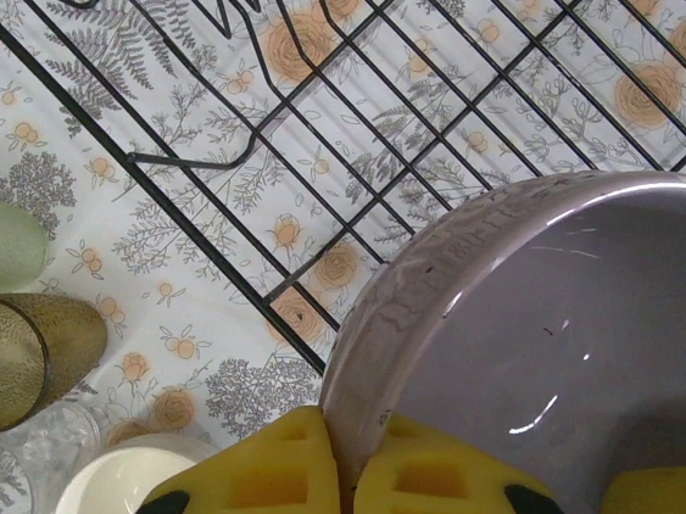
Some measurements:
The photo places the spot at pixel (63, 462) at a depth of 0.32 m.
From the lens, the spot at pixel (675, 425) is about 0.13 m away.
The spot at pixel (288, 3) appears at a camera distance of 0.31 m.
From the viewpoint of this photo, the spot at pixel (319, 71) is 0.31 m away.
